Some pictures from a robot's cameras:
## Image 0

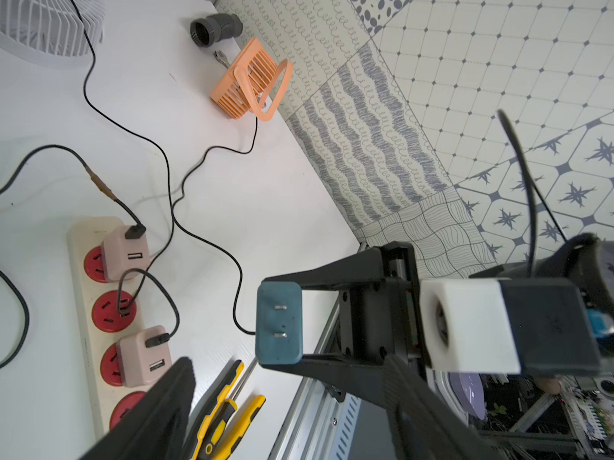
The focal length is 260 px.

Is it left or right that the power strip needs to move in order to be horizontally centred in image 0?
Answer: Right
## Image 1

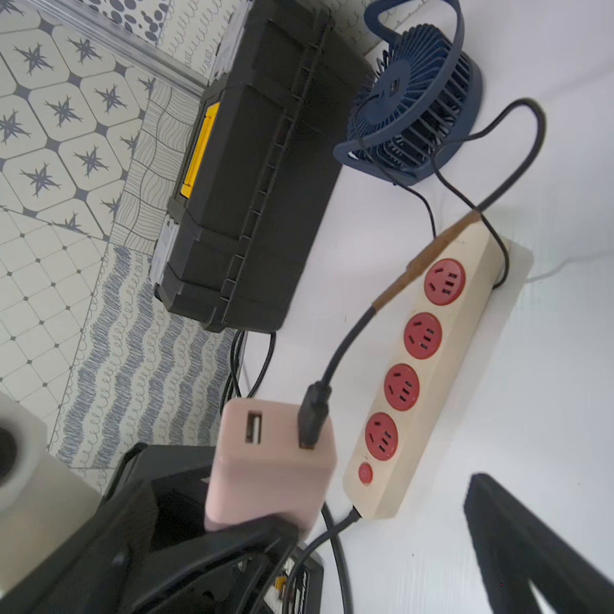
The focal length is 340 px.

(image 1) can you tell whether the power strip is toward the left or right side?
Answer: Right
